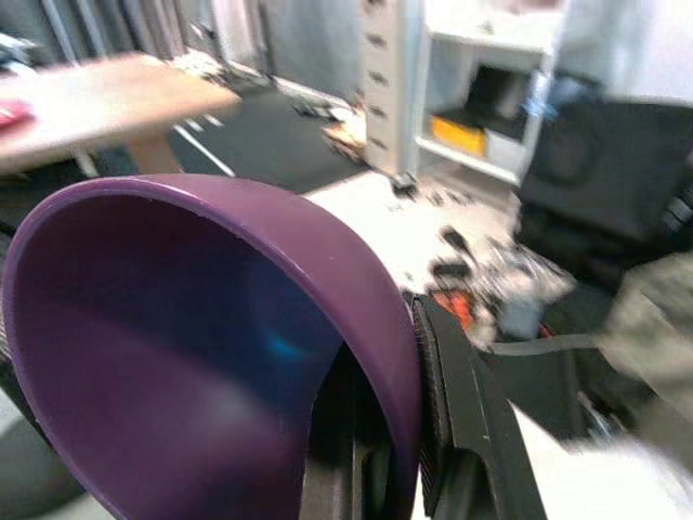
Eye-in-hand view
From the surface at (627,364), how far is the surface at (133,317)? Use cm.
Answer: 70
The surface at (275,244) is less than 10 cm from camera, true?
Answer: Yes
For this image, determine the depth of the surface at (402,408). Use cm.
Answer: 7
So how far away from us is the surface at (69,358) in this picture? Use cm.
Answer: 10
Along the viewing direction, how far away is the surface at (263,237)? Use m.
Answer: 0.06
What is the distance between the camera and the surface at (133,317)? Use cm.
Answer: 12
